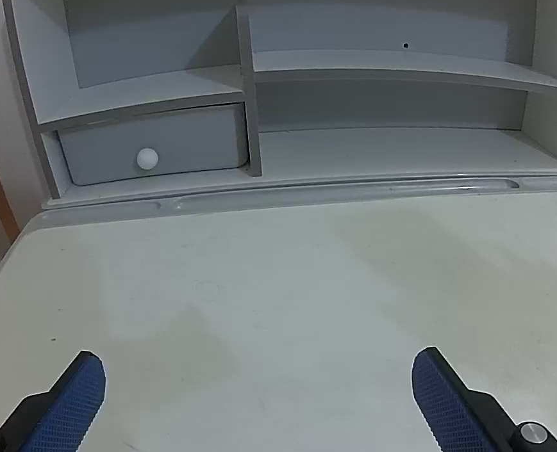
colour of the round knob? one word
White

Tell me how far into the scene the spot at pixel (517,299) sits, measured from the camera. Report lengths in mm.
278 millimetres.

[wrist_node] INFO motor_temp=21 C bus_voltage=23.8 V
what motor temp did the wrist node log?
21 C

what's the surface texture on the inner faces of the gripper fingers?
They have a fine grid-like ribbed texture.

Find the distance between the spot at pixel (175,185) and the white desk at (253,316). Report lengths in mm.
223 millimetres.

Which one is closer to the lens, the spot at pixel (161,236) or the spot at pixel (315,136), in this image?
The spot at pixel (161,236).

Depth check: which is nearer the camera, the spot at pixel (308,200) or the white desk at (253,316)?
The white desk at (253,316).

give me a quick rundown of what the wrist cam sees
A pale, empty desktop fills most of the view, with a grey and white shelf unit along the back. The unit has open compartments and a small drawer on the left. Two gripper fingers poke in from the bottom corners.

